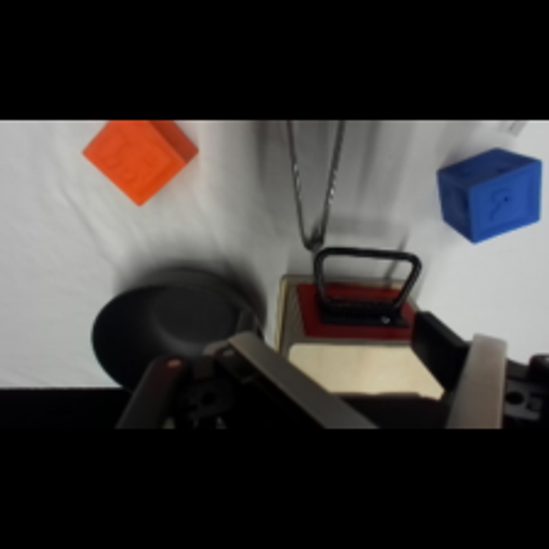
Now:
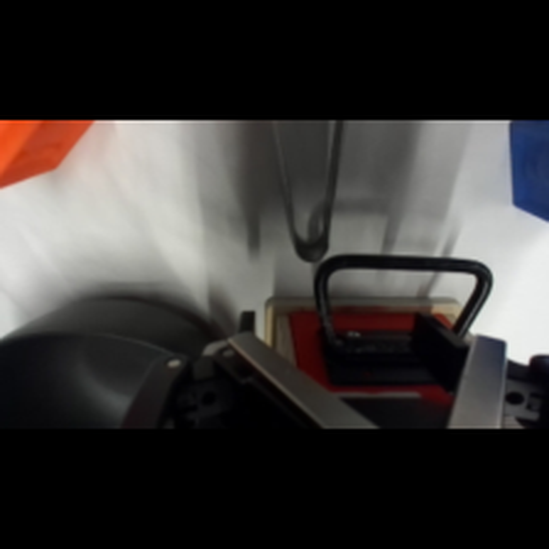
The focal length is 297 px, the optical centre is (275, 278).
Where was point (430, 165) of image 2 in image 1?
[389, 194]
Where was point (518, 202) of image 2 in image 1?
[445, 219]
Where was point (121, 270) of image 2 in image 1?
[189, 252]
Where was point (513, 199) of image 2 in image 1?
[442, 217]
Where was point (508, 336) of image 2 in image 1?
[445, 308]
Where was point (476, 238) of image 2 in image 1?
[420, 240]
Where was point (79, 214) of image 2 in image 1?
[169, 216]
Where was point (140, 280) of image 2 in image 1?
[201, 259]
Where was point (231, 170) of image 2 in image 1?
[266, 192]
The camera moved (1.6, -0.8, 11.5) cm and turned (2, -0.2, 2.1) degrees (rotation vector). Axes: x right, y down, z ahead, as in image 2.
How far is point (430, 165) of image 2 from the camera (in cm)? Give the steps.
Match in image 1: (389, 194)
Lens distortion: small
With the camera's turn undone = (389, 194) rotated by (-2, 0.2, -2.1) degrees = (386, 201)
Disparity in x = 386 − 430 = -44 px
Pixels from centre = 386 − 275 = 111 px
Depth = (focal length × move right − pixels from centre × move ahead) ÷ disparity = (297 × 1.6 − 111 × 11.5) ÷ (-44) = (475.2 − 1276.5) ÷ (-44) = -801.3 ÷ (-44) = 18.2 cm
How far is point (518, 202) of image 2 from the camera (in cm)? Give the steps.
Match in image 1: (445, 219)
Lens distortion: small
With the camera's turn undone = (445, 219) rotated by (-2, 0.2, -2.1) degrees = (443, 223)
Disparity in x = 443 − 518 = -75 px
Pixels from centre = 443 − 275 = 168 px
Depth = (focal length × move right − pixels from centre × move ahead) ÷ disparity = (297 × 1.6 − 168 × 11.5) ÷ (-75) = (475.2 − 1932) ÷ (-75) = -1456.8 ÷ (-75) = 19.4 cm
